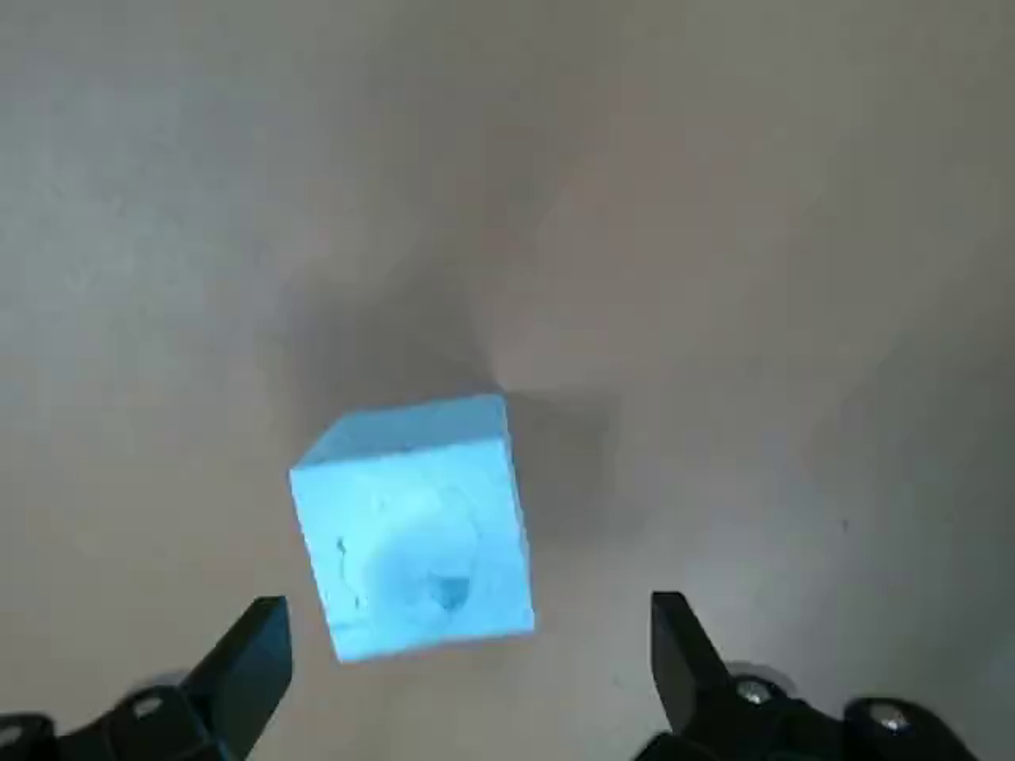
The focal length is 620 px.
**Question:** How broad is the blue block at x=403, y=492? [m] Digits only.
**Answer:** 0.060

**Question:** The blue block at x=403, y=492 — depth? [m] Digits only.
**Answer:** 0.167

